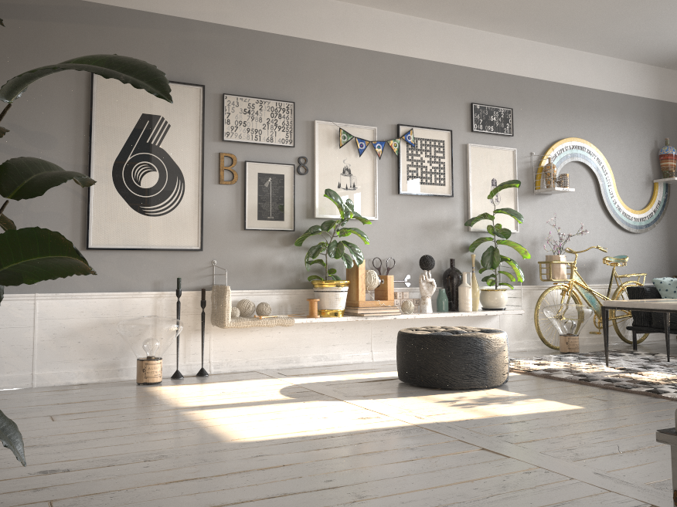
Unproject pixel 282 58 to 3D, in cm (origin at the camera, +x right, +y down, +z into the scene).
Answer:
(-45, -156, 535)

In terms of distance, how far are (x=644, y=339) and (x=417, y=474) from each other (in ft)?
17.2

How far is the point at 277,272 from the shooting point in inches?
208

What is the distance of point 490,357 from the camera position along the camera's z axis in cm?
428

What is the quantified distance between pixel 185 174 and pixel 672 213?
548cm

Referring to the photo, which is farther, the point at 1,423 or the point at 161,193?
the point at 161,193

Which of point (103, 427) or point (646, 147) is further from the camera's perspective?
point (646, 147)

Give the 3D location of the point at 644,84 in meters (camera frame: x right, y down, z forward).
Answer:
(3.35, -1.85, 7.43)

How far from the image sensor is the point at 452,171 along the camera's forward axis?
610 centimetres

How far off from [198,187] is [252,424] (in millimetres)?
2196

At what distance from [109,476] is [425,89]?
14.7 feet

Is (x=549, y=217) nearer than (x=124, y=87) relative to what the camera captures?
No

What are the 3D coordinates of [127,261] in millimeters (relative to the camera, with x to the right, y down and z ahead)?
(-1470, 53, 4746)

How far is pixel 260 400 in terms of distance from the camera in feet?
12.9

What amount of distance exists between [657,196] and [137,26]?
562cm

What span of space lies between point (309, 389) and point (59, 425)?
1.53 meters

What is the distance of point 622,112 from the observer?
23.8 feet

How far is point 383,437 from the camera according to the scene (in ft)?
10.1

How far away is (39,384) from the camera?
444cm

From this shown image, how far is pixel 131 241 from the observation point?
4743mm

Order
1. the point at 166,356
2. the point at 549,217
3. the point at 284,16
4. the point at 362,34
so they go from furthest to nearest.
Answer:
the point at 549,217, the point at 362,34, the point at 284,16, the point at 166,356

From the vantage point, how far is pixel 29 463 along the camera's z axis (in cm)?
266

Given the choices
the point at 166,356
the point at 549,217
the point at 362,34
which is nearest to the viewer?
the point at 166,356
